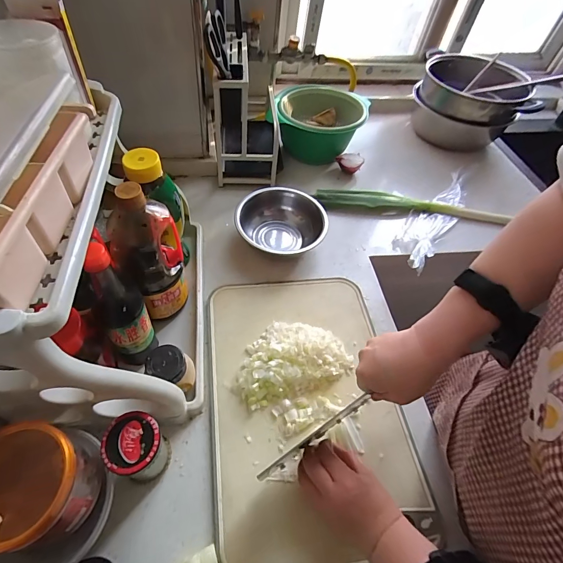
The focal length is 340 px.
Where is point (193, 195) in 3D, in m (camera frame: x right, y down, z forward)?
(-0.207, -0.203, 0.772)

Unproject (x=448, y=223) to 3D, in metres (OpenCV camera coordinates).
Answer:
(0.374, -0.134, 0.807)

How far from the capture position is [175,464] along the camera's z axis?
477 mm

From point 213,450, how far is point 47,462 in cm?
21.5

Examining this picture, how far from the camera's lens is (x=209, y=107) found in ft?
3.242

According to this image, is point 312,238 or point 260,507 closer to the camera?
point 260,507

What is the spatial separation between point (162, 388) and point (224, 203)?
19.15 inches

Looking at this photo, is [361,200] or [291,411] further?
[361,200]

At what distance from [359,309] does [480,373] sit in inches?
8.30

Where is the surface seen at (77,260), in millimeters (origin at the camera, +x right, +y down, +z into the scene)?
(-191, -20, 304)

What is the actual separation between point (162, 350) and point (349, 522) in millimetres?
309

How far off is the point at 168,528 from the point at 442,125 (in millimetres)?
1139

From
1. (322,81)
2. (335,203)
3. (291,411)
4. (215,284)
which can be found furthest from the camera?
(322,81)

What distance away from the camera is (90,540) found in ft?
1.185

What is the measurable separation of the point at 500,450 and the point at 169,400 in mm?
352

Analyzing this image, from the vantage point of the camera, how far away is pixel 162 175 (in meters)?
0.506

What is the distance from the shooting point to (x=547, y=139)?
1.059 meters

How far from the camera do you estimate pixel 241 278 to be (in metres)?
0.658

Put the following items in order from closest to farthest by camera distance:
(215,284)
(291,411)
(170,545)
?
(170,545)
(291,411)
(215,284)

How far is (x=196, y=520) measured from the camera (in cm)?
44.9

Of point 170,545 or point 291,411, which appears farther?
point 291,411

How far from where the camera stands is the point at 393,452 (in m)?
0.517

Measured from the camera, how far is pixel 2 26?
0.318 metres
